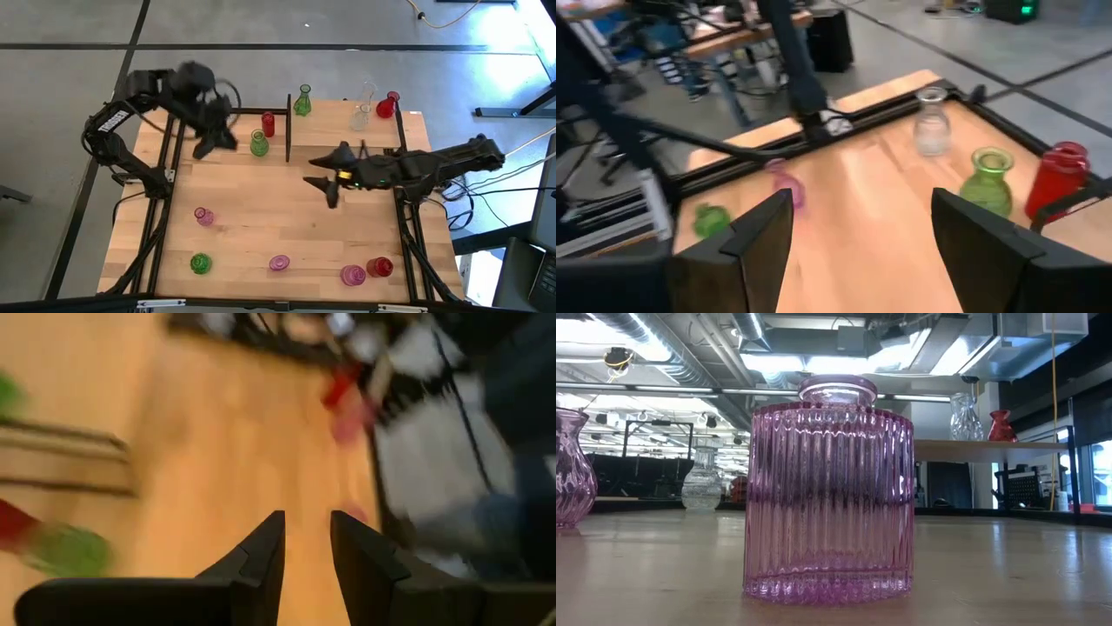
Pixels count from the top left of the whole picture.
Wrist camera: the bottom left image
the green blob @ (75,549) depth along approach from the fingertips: 18 centimetres
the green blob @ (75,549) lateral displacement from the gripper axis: 25 centimetres to the left
